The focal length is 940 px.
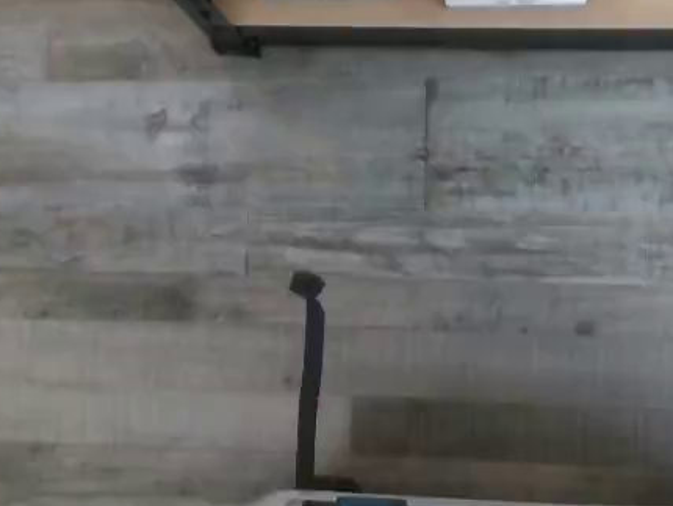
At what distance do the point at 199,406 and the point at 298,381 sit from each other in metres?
0.103

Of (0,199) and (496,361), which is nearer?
(496,361)

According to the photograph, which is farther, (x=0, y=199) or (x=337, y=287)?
(x=0, y=199)

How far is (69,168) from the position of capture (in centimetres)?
98.7

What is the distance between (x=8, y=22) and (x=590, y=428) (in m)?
0.725

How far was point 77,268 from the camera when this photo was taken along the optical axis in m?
0.977

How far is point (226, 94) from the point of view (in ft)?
3.165

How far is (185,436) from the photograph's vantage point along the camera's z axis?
947 mm

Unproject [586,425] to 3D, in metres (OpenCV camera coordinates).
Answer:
(0.234, 0.161, 0.883)

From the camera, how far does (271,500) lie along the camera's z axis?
26.10 inches

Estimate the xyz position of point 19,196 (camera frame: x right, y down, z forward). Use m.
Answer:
(-0.329, -0.059, 0.994)

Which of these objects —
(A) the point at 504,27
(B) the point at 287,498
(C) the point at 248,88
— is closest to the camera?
(B) the point at 287,498

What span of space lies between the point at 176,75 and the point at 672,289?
535 millimetres

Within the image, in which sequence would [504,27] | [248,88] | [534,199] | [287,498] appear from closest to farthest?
1. [287,498]
2. [504,27]
3. [534,199]
4. [248,88]

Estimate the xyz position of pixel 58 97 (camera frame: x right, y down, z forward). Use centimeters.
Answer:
(-29.0, -16.2, 99.5)

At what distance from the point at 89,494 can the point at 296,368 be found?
241 mm

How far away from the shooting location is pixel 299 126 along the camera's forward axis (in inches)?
37.36

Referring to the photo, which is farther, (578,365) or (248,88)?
(248,88)

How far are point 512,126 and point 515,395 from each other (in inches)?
10.21

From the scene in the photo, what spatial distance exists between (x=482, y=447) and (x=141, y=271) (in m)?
0.381

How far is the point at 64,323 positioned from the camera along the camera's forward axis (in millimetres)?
975

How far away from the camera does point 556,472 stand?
0.886 meters

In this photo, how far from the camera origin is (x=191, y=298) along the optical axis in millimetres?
956
